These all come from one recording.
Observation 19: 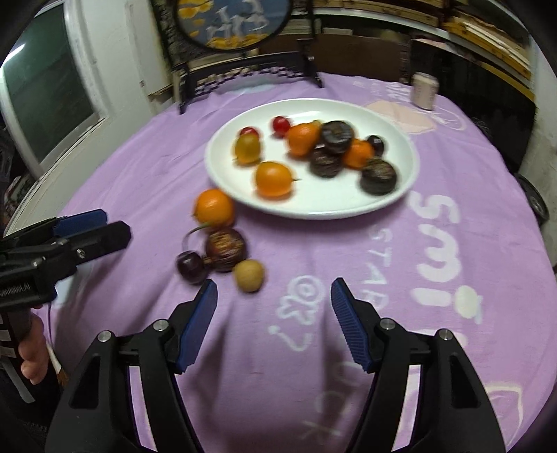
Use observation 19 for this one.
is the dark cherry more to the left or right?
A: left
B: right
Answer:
A
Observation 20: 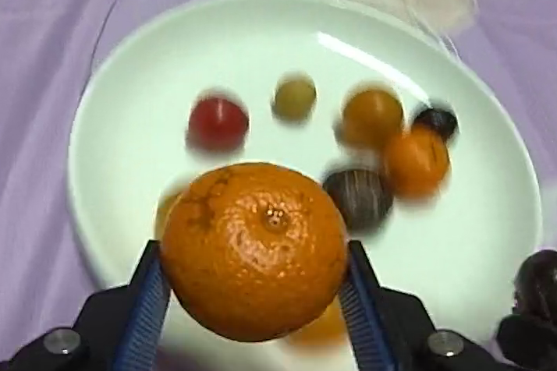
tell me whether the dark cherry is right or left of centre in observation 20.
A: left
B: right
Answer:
B
